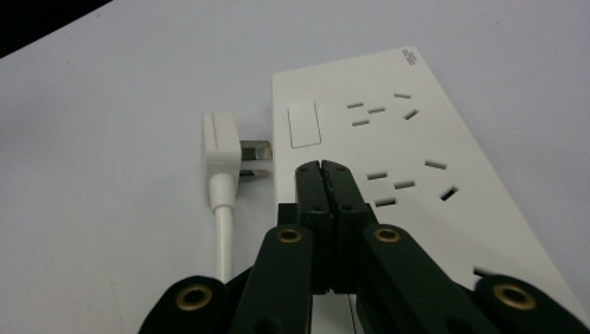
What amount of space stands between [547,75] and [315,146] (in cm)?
14.6

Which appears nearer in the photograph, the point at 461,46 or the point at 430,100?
the point at 430,100

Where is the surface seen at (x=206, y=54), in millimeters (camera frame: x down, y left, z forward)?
(-96, 75, 259)

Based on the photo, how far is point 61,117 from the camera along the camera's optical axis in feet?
0.789

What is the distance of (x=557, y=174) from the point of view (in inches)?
5.27

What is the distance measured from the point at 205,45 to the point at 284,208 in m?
0.231

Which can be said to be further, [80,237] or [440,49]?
[440,49]

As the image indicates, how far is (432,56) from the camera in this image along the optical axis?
20.1 centimetres

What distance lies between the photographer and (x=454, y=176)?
115 mm

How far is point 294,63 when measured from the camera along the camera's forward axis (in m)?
0.226

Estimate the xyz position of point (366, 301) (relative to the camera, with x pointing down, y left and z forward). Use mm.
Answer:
(32, -17, 71)

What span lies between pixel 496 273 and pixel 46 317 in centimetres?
18.4

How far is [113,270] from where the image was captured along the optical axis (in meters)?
0.145

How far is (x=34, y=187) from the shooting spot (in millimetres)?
194

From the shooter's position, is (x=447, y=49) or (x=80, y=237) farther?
(x=447, y=49)

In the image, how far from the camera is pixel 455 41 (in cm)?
20.7

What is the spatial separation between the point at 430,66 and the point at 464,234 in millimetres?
133

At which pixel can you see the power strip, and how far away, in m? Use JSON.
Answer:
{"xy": [388, 152], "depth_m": 0.128}
